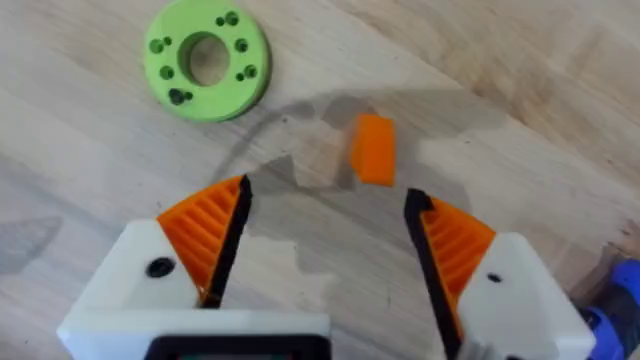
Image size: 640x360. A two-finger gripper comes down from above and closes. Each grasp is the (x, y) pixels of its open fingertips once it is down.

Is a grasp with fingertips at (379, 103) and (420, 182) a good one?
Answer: No

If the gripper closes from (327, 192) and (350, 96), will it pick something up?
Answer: No

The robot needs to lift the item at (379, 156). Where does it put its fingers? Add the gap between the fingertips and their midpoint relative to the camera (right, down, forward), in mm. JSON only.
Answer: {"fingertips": [[343, 141], [407, 152]], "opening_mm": 42, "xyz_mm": [33, -18, 235]}

